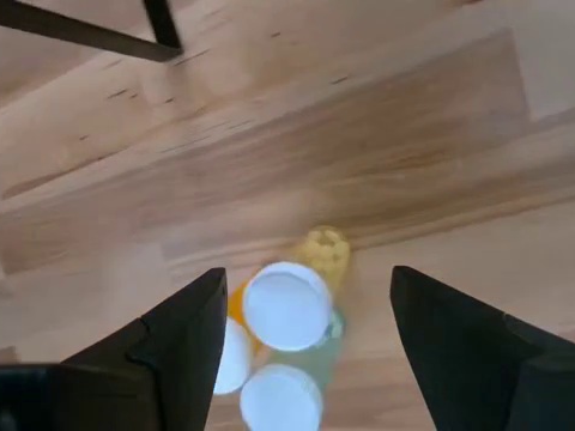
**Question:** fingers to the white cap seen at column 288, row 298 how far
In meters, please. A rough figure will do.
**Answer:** 0.01

